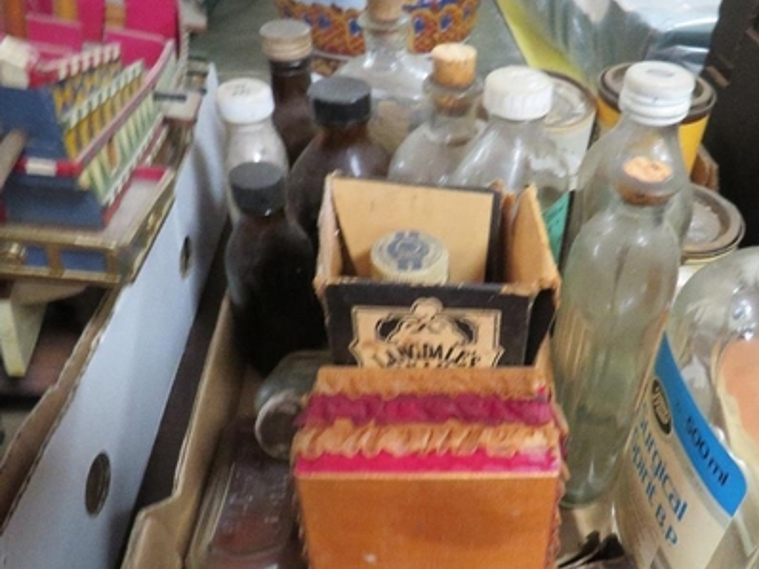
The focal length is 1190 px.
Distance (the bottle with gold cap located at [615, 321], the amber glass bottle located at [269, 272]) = 17.2 cm
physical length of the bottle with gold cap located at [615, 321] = 16.4 cm
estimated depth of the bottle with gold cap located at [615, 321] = 55.1 cm
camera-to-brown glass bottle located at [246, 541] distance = 52.5 cm
